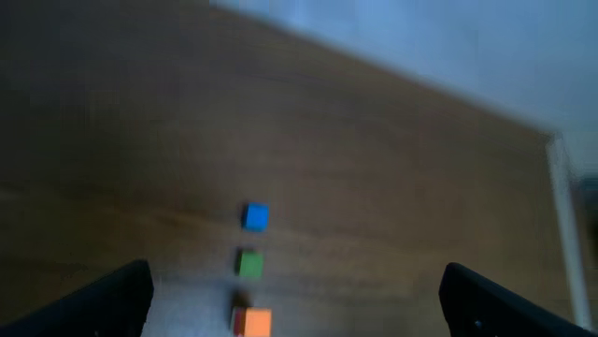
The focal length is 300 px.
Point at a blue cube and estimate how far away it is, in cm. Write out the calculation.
Position in the image: (256, 217)
Edge pixels: (255, 203), (255, 230)
Span in pixels = 230 - 203 = 27 px
Physical span ~ 3.6 cm
Depth = focal length * physical span / span in pixels = 300 * 3.6 / 27 = 40.0 cm
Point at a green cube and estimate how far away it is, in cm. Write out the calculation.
Position in the image: (249, 264)
Edge pixels: (237, 262), (263, 264)
Span in pixels = sqrt((263 - 237)**2 + (264 - 262)**2) = 26 px
Physical span ~ 3.1 cm
Depth = focal length * physical span / span in pixels = 300 * 3.1 / 26 = 35.8 cm
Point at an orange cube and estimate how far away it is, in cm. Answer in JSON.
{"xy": [252, 322], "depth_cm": 31.1}
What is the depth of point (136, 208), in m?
0.369
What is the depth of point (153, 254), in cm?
35.9
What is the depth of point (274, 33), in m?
0.562
